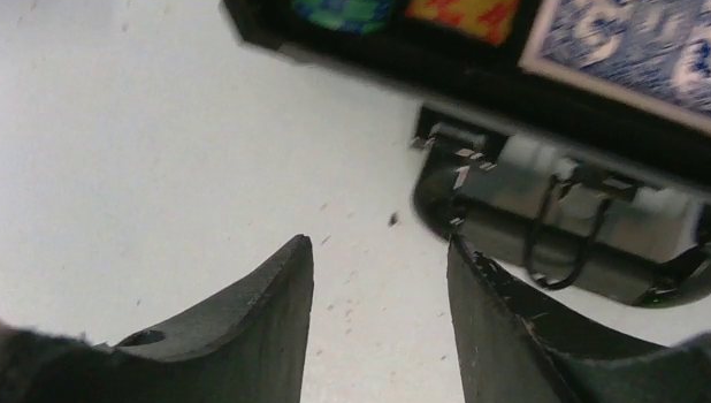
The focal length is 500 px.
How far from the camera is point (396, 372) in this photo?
264 millimetres

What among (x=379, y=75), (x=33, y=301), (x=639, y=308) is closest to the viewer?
(x=379, y=75)

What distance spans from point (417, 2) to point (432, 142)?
0.172 ft

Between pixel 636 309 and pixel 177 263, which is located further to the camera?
pixel 177 263

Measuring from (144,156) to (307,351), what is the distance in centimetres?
13.2

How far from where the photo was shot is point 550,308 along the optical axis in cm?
8.9

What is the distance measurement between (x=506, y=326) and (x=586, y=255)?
0.496ft

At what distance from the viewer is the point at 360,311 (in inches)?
10.17

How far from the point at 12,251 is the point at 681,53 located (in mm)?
341

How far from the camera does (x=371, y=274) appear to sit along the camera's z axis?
0.829ft

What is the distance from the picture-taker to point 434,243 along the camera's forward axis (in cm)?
24.4

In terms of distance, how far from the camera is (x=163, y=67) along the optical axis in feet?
0.799

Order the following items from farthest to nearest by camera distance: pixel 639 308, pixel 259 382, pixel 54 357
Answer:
pixel 639 308, pixel 259 382, pixel 54 357

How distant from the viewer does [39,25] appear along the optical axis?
0.813 feet

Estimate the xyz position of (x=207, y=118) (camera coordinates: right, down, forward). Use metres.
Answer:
(-0.072, -0.041, 0.246)

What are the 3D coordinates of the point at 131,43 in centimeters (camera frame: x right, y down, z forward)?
(-10.8, -7.7, 24.3)

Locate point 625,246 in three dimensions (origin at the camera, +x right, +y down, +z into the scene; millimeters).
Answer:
(127, 21, 226)

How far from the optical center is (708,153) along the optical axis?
0.585 feet

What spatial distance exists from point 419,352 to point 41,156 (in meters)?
0.222

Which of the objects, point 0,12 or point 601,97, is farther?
point 0,12

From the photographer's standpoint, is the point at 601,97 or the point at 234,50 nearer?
the point at 601,97

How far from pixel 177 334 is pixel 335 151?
0.557 feet

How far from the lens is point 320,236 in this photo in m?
0.252
